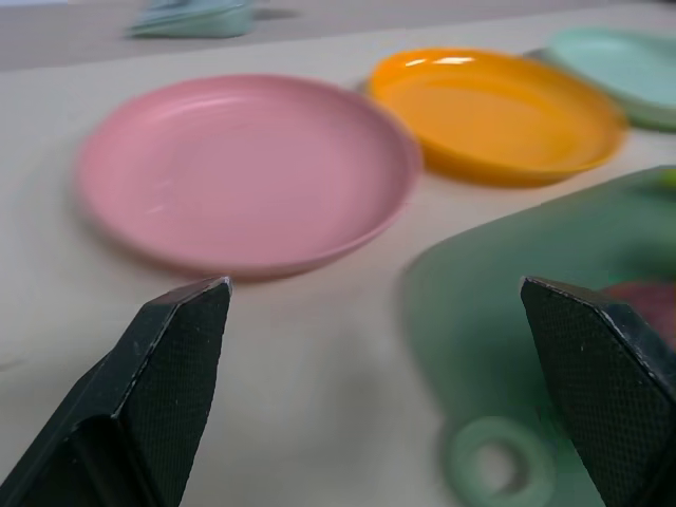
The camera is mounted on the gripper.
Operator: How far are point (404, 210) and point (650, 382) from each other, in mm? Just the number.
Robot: 172
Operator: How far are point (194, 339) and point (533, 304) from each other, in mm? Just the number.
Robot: 74
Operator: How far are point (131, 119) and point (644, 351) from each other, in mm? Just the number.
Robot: 293
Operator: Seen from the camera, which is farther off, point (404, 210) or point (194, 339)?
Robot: point (404, 210)
